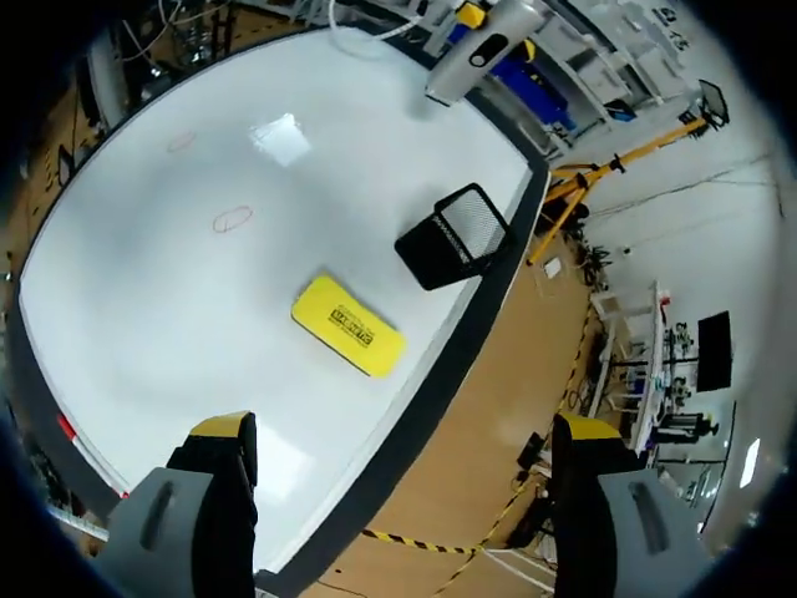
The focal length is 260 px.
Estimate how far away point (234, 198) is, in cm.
22.4
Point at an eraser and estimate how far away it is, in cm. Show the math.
Position in the image: (349, 325)
Opposite edges: (302, 290), (395, 365)
Apparent size = sqrt((395 - 302)^2 + (365 - 290)^2) = 119 px
True size: about 11.3 cm
Distance from the camera = focal length * true size / apparent size = 260 * 11.3 / 119 = 24.7 cm
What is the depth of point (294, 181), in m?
0.26
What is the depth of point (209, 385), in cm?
19.1
